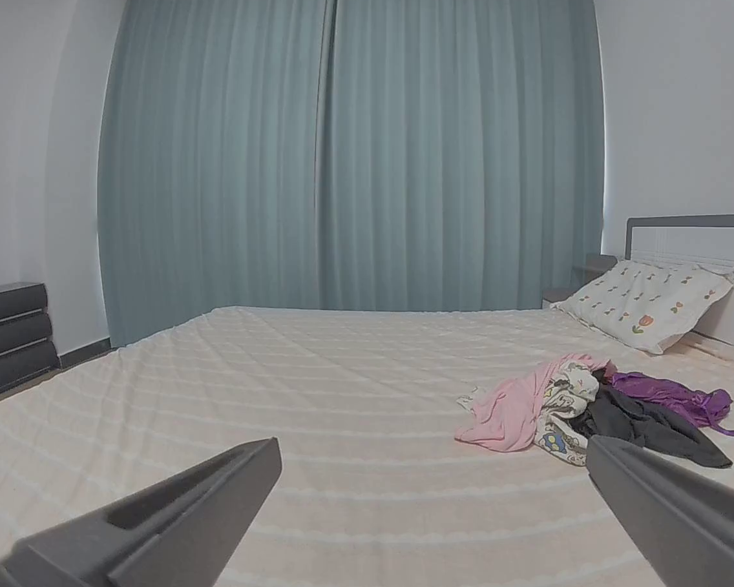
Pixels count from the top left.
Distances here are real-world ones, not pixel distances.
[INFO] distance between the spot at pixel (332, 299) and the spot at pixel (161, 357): 106.4 cm
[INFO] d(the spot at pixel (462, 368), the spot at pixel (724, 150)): 117.8 cm
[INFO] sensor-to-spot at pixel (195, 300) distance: 210.3 cm
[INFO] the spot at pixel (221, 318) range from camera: 143.8 cm
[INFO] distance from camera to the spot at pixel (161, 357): 97.4 cm
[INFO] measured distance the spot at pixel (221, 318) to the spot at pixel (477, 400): 117.4 cm
